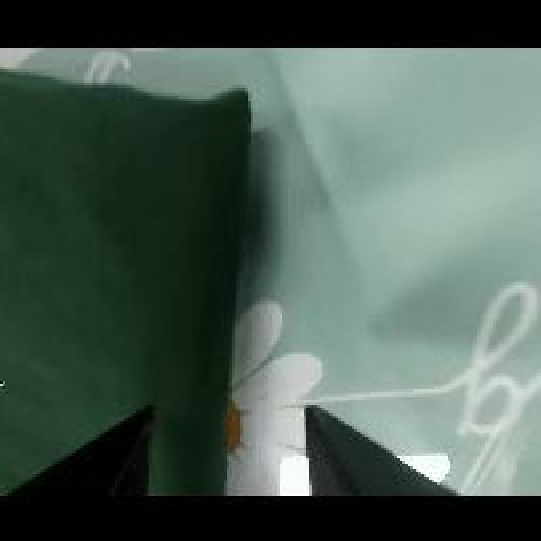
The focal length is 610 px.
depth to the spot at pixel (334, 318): 179mm
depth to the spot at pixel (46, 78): 203mm
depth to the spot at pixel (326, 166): 164mm
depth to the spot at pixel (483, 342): 156mm
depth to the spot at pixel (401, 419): 178mm
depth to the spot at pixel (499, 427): 161mm
